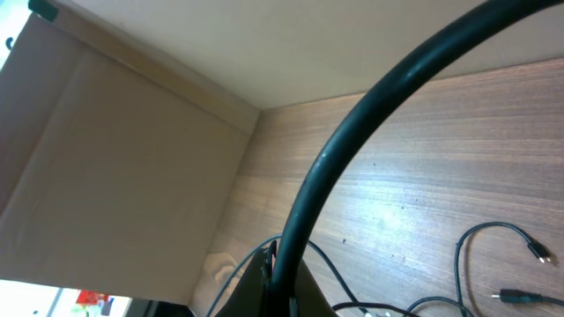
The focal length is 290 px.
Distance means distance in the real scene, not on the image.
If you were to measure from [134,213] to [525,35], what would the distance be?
1.07 metres

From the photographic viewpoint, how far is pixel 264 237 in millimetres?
844

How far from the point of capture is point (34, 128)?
0.81 meters

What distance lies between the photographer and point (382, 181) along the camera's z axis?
2.008 feet

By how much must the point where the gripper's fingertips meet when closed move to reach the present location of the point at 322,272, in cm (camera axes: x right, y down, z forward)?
(9.9, 22.2, 54.3)

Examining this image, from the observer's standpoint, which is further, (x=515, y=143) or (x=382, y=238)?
(x=382, y=238)

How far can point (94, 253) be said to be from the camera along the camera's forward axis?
0.90 meters

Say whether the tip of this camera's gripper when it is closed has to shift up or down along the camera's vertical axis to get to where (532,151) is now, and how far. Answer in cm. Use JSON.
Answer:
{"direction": "up", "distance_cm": 4.4}

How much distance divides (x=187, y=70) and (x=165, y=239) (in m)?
0.60

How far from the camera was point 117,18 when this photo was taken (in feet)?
2.72

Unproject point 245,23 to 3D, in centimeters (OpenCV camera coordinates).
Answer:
(-7.6, -30.6, 64.8)

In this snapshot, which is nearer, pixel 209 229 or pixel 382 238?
pixel 382 238

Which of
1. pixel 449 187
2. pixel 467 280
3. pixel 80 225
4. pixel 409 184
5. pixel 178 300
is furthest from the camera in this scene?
pixel 178 300

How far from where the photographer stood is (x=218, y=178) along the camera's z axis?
1090 millimetres

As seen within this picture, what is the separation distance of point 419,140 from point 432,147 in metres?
0.03

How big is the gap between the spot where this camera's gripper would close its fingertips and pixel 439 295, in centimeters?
47.7

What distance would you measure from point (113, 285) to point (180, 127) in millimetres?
568

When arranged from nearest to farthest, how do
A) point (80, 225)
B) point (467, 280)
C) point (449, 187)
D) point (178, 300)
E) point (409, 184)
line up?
point (467, 280) → point (449, 187) → point (409, 184) → point (80, 225) → point (178, 300)

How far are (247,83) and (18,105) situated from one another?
0.65 meters

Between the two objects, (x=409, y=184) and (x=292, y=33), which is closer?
(x=409, y=184)

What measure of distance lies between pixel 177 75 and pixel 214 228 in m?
0.58

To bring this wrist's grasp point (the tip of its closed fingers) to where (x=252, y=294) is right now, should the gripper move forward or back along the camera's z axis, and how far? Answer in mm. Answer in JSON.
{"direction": "back", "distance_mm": 32}

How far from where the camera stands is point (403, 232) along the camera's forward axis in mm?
536

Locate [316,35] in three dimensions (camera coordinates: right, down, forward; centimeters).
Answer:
(8.1, -26.1, 60.7)

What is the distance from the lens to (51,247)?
0.84 metres

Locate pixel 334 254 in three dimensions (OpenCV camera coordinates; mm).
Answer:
(123, 214, 634)

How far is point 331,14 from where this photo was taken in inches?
21.05
